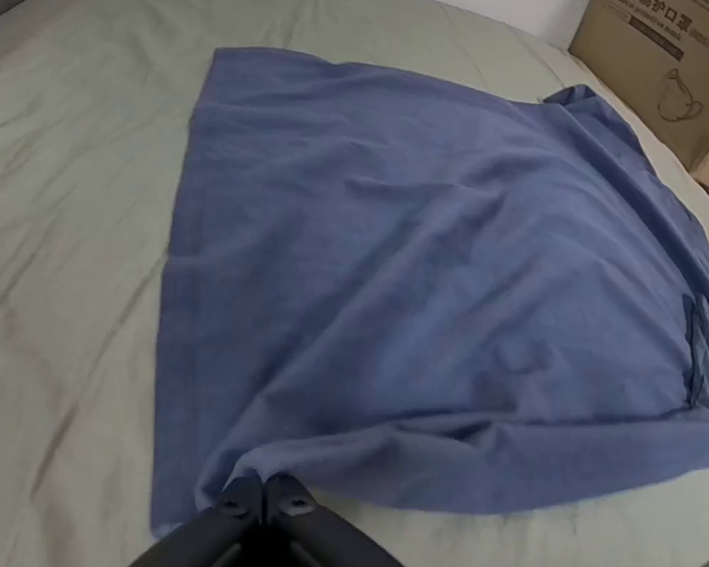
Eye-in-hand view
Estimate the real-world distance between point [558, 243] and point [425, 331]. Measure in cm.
about 16.8 cm
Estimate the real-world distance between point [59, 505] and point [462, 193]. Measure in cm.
about 32.1 cm
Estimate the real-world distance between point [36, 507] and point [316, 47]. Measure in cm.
about 53.1 cm
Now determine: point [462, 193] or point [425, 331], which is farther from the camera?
point [462, 193]
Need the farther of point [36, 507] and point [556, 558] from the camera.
point [556, 558]
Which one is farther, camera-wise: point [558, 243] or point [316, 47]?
point [316, 47]
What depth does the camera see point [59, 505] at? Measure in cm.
about 12.2 cm
